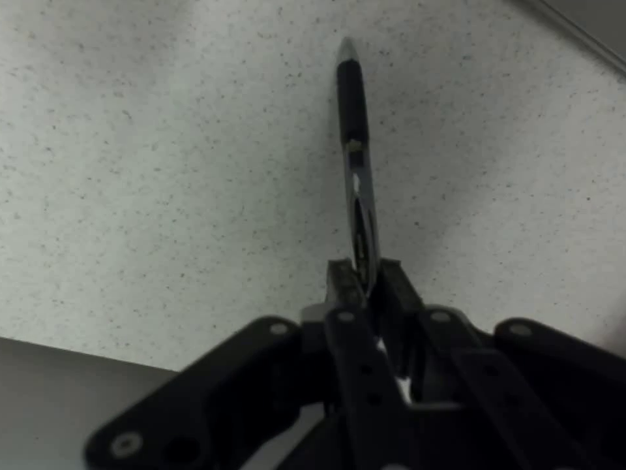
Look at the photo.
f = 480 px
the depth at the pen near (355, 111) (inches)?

7.9

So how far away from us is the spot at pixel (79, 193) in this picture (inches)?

8.7

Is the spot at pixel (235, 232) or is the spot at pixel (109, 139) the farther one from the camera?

spot at pixel (235, 232)

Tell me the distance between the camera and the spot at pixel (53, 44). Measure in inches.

7.5

